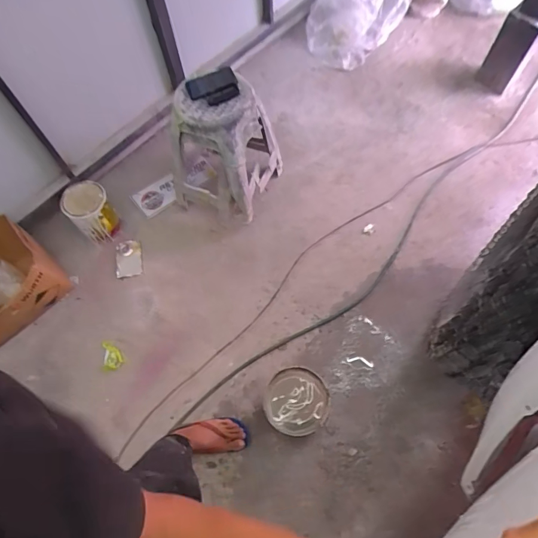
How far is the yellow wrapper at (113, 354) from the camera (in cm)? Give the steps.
Opposite edges: (110, 342), (110, 370)
Real span ≈ 10.4 cm
Span in the image = 370 - 342 = 28 px
Focal length ≈ 410 px
Depth = focal length * real span / span in the image = 410 * 10.4 / 28 = 152.3 cm
